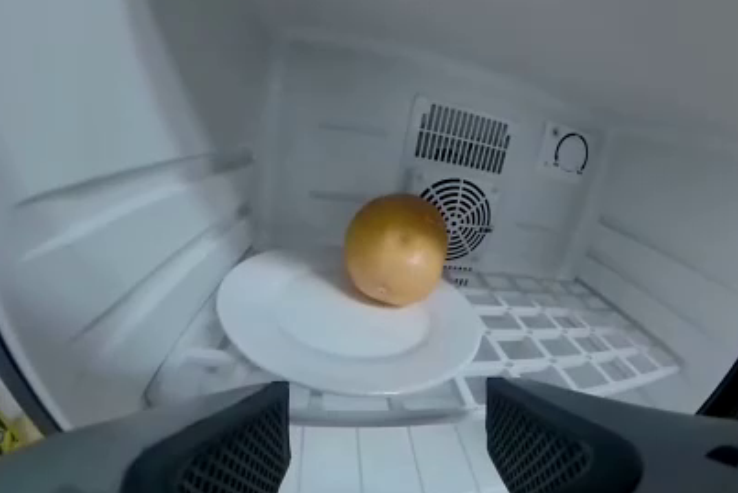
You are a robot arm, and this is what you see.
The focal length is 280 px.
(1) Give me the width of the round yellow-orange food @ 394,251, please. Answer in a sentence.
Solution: To fit around the round yellow-orange food @ 394,251, the fingers should spread 0.062 m.
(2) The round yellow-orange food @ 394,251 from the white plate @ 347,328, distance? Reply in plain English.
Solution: Straight-line distance, the round yellow-orange food @ 394,251 to the white plate @ 347,328: 0.051 m.
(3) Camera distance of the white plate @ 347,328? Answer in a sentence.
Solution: The camera's distance to the white plate @ 347,328 comes out to 0.149 m.
